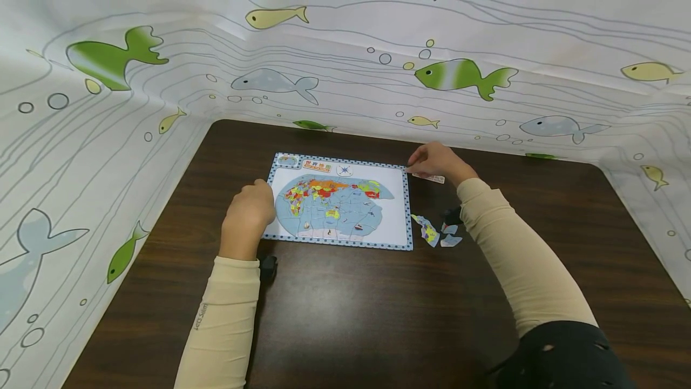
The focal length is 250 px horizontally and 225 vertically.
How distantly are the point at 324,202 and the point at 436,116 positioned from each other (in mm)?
314

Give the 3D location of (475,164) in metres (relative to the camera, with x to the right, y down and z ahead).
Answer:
(0.319, -0.084, 0.639)

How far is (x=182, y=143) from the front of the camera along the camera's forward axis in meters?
0.49

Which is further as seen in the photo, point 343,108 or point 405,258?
point 343,108

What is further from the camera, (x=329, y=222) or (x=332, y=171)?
(x=332, y=171)

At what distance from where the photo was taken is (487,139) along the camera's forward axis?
1.928ft

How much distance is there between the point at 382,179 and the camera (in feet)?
1.82

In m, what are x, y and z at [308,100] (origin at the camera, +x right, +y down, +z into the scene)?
(-0.087, -0.215, 0.520)

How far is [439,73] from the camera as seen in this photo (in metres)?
0.44

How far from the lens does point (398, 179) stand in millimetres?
563

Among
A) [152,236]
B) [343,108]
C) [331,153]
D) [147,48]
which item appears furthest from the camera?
[331,153]

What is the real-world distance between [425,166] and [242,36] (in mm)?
385

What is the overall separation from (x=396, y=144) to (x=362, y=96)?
0.23m

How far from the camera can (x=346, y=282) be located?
0.42 m

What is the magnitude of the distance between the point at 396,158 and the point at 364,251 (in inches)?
13.98

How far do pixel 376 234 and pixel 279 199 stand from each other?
20.6 centimetres

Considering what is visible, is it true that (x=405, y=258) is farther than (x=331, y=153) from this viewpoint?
No

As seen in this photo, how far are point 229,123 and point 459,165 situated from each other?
52.9 cm

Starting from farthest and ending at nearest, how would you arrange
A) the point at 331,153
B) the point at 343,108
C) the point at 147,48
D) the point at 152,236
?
the point at 331,153 → the point at 343,108 → the point at 152,236 → the point at 147,48

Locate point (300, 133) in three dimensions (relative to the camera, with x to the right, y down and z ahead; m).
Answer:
(-0.136, -0.184, 0.680)

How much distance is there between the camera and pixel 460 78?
0.45 m

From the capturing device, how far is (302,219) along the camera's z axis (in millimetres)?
481

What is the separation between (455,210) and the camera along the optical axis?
1.491 ft
